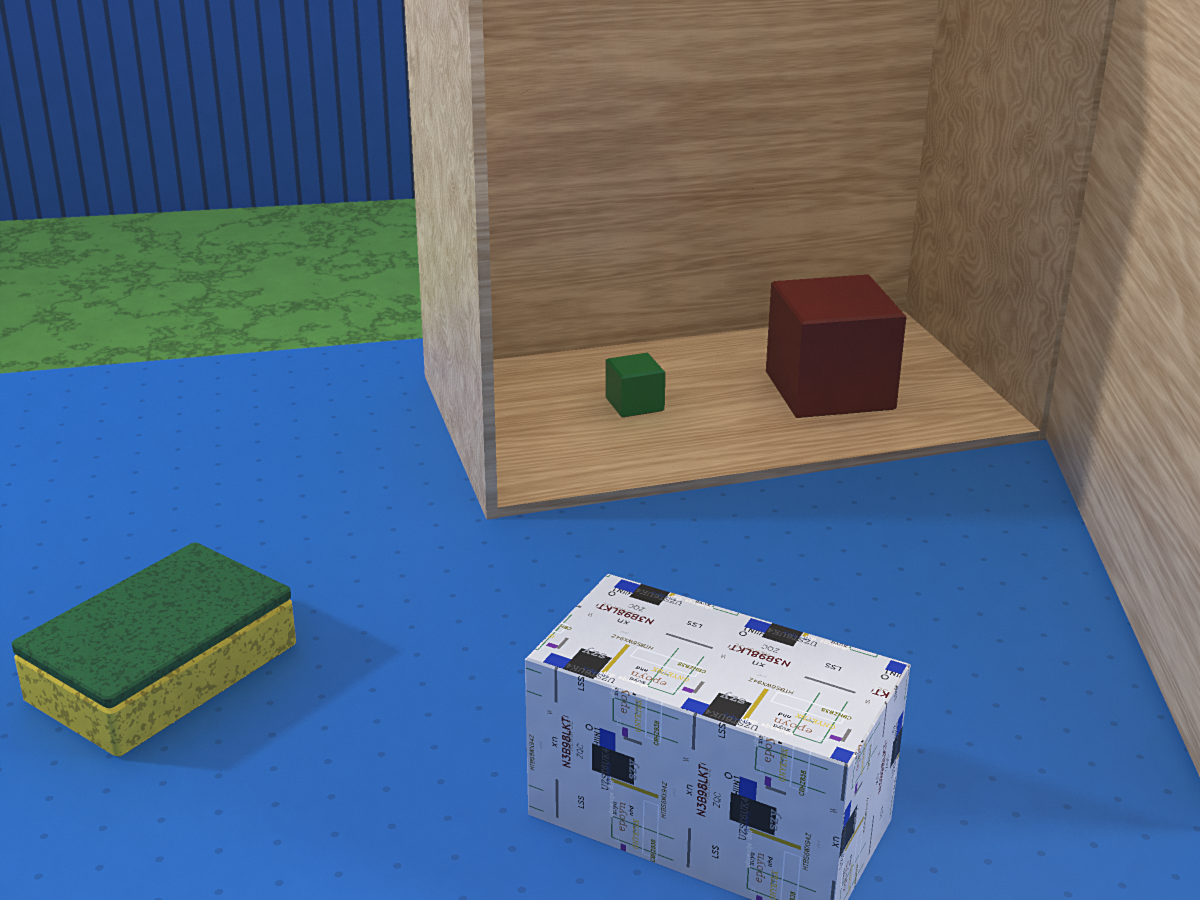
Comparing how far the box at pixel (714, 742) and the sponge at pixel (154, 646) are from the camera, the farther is the sponge.
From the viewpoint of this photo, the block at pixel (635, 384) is 88.0 cm away.
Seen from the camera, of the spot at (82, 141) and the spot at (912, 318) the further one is the spot at (82, 141).
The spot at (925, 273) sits 98.8 cm from the camera.
